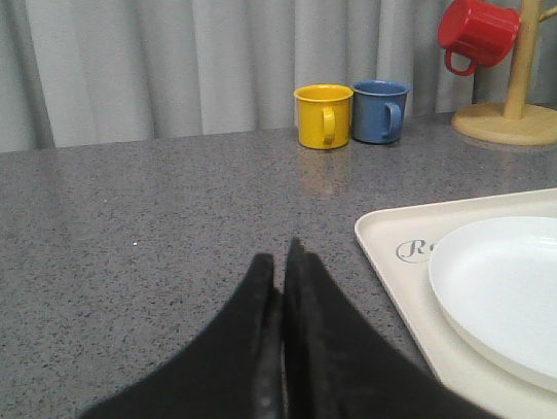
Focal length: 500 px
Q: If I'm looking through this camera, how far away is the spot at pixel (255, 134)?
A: 71.5 centimeters from the camera.
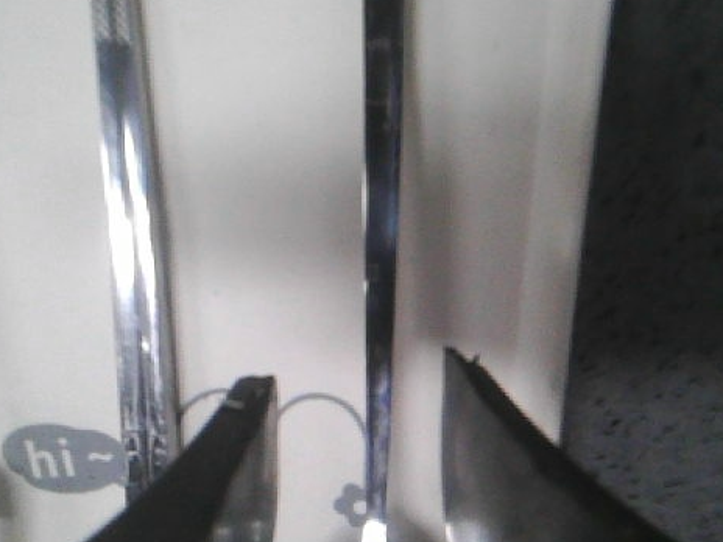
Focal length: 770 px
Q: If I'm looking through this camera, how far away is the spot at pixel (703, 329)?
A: 16.3 centimeters from the camera.
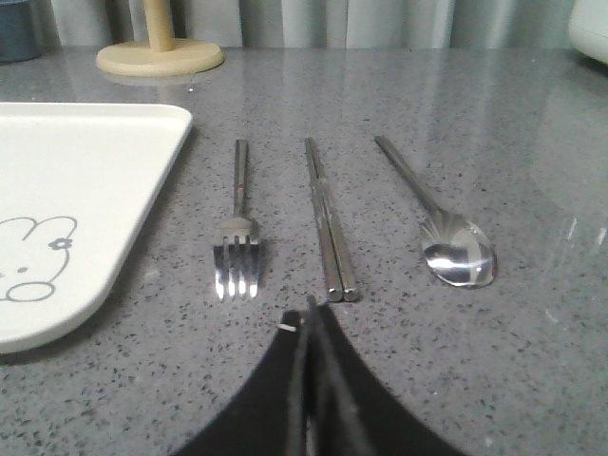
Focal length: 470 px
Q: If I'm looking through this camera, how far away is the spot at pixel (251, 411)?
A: 7.1 centimeters from the camera.
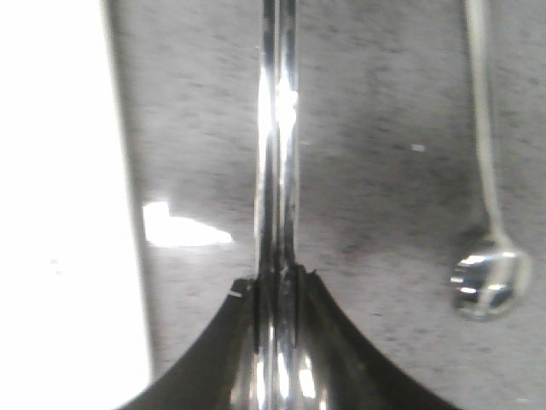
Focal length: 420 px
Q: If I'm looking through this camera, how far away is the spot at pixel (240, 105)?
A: 19.0 centimeters from the camera.
